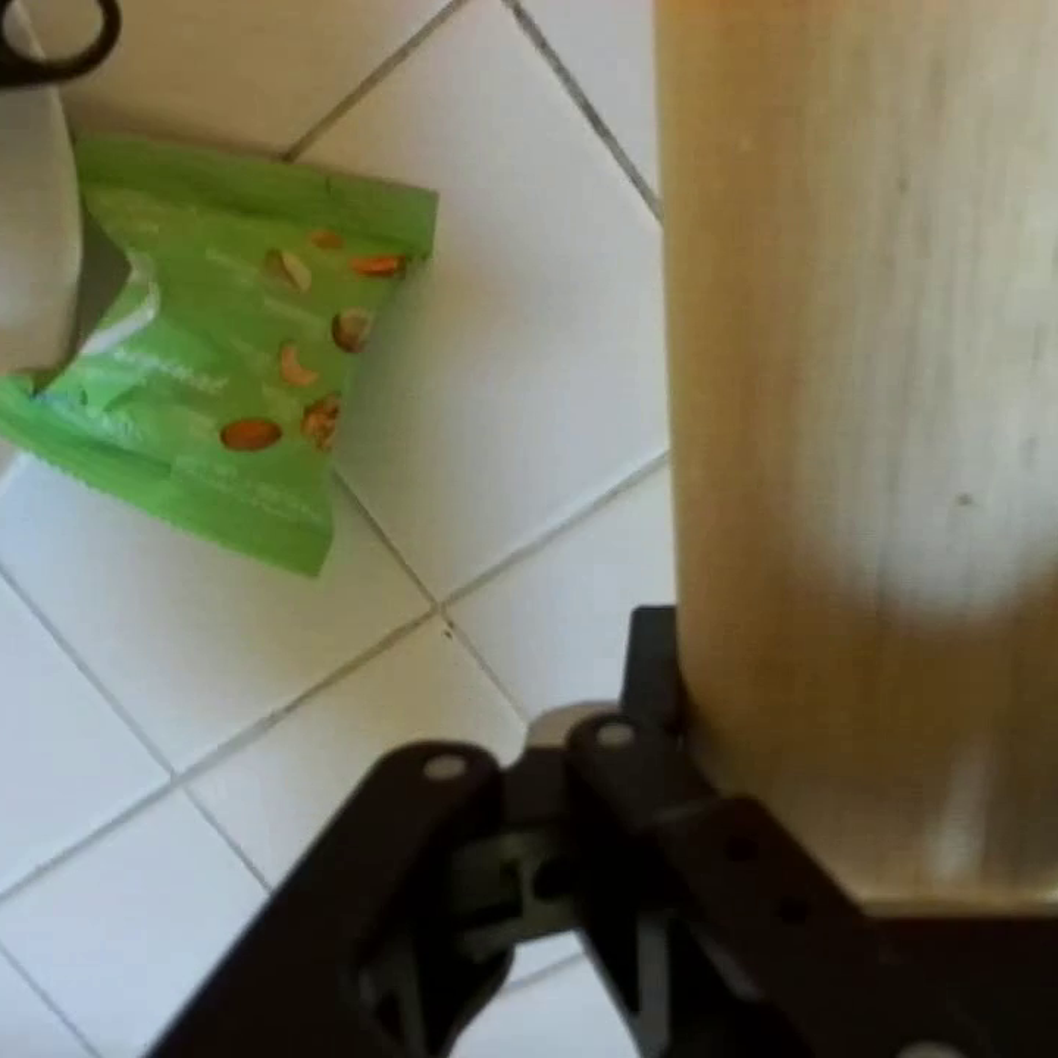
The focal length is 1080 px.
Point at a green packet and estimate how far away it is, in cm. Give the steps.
Location: (184, 416)
Opposite edges: (138, 505), (256, 159)
Size in the image = sqrt((256 - 138)**2 + (505 - 159)**2) = 366 px
Actual size ~ 8.8 cm
Depth = focal length * actual size / size in the image = 1080 * 8.8 / 366 = 26.0 cm
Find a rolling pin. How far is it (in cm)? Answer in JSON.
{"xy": [916, 141], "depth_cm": 10.3}
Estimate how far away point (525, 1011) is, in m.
0.34
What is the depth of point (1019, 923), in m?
0.10
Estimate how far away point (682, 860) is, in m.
0.09
